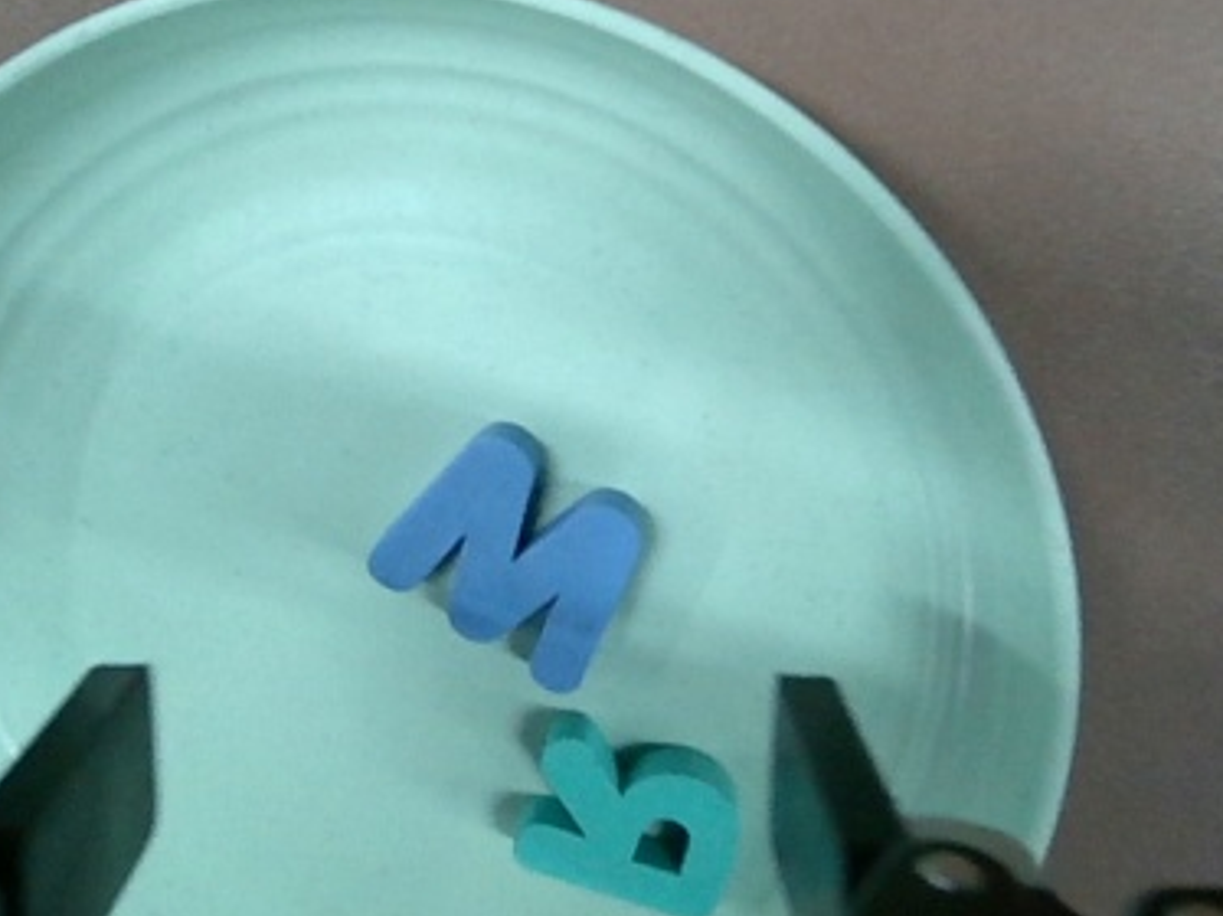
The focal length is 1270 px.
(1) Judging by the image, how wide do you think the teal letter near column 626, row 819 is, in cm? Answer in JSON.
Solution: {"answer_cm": 3.0}
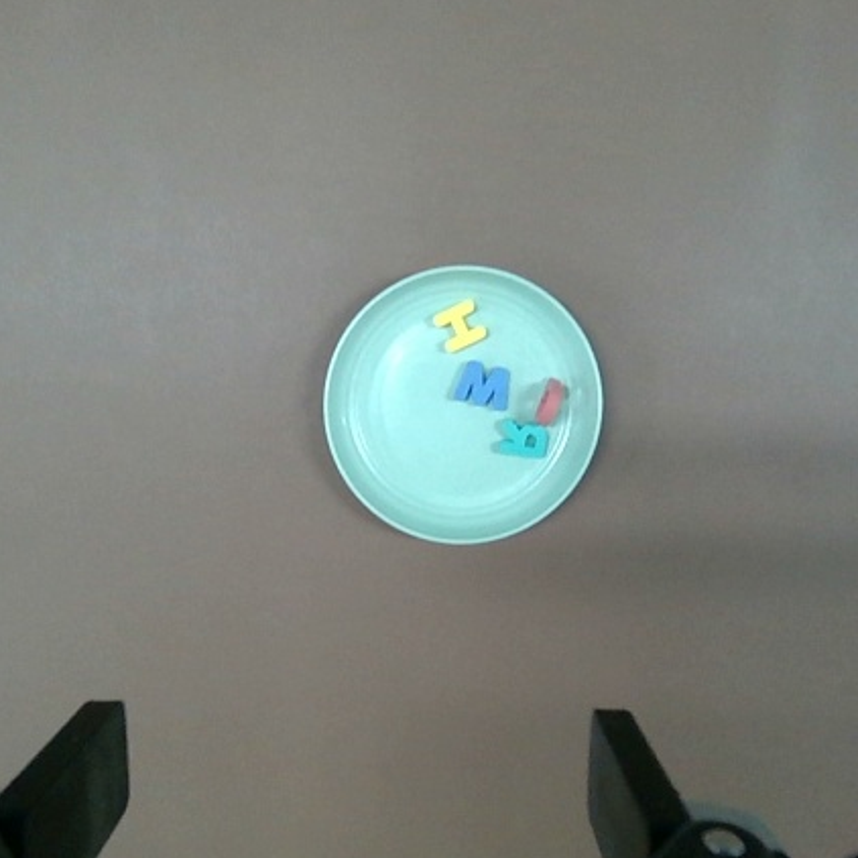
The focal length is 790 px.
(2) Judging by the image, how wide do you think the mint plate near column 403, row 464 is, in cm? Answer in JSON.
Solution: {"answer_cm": 20.2}
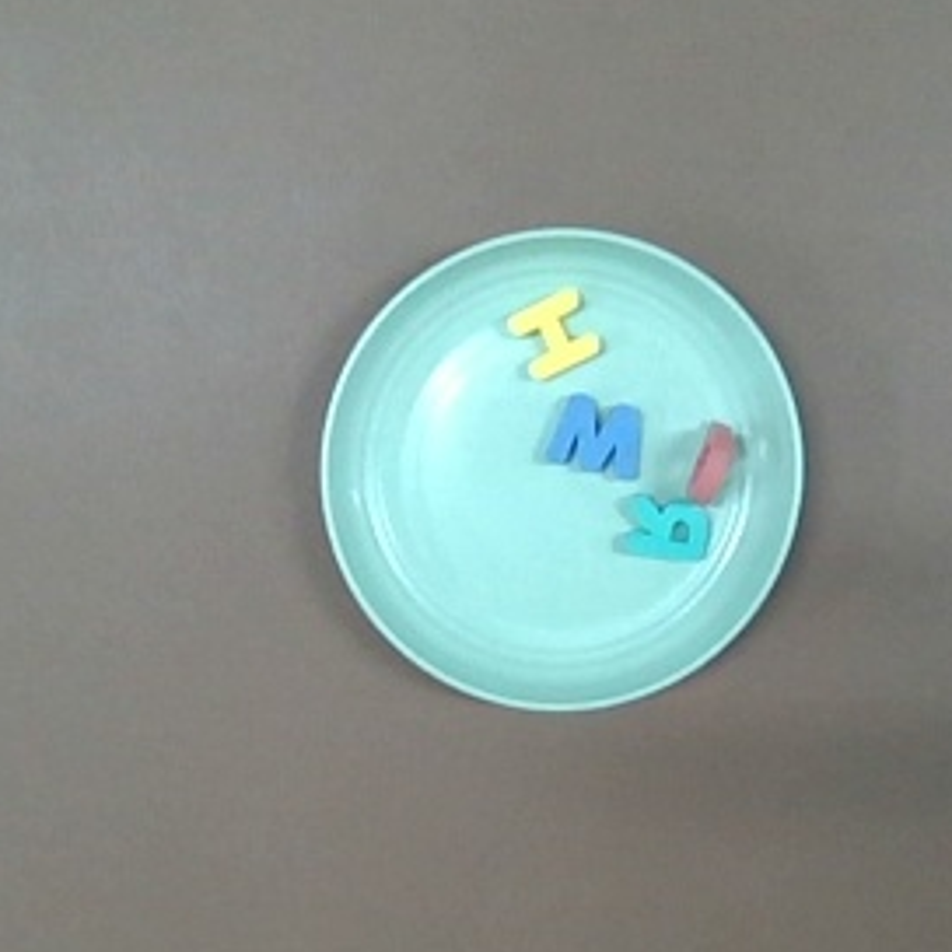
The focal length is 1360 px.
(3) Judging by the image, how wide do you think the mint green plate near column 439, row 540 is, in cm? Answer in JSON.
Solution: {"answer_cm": 20.2}
